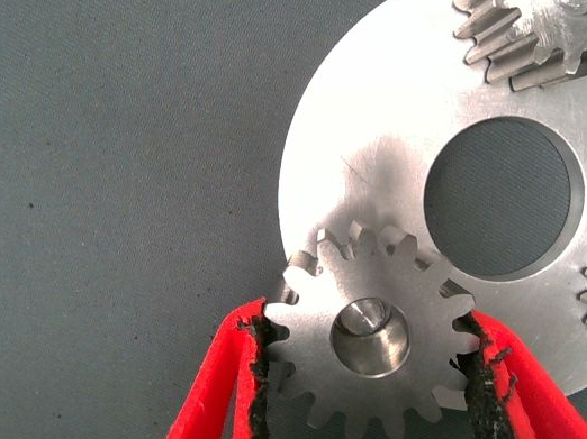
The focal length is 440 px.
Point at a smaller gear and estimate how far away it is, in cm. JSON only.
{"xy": [372, 338], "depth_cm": 9.3}
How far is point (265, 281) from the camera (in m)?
0.142
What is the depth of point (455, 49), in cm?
13.0
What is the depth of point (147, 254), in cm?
13.9
